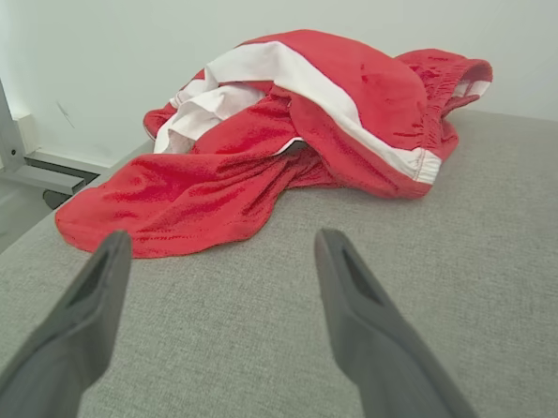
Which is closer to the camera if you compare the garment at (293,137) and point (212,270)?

point (212,270)

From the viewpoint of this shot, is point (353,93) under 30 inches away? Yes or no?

yes

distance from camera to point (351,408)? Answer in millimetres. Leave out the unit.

219

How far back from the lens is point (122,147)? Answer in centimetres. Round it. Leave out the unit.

95

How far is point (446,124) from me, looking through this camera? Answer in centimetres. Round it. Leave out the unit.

45

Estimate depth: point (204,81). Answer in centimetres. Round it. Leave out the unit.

42

